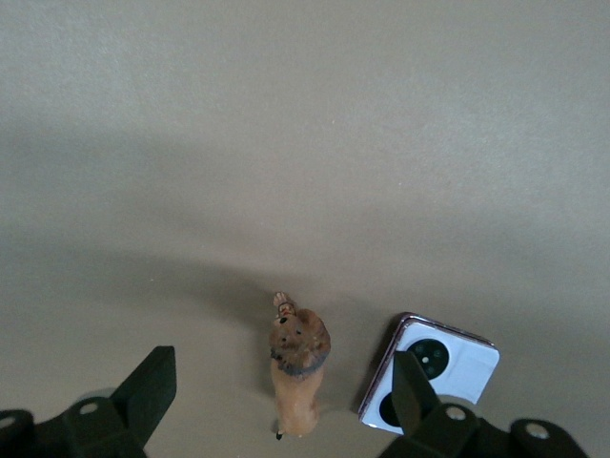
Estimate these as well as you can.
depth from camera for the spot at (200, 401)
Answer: roughly 252 mm
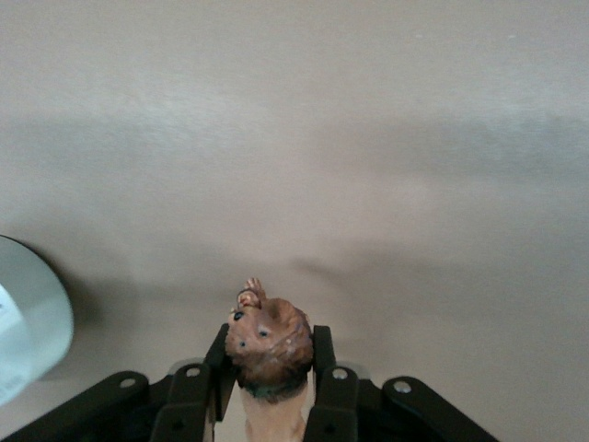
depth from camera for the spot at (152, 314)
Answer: roughly 245 mm
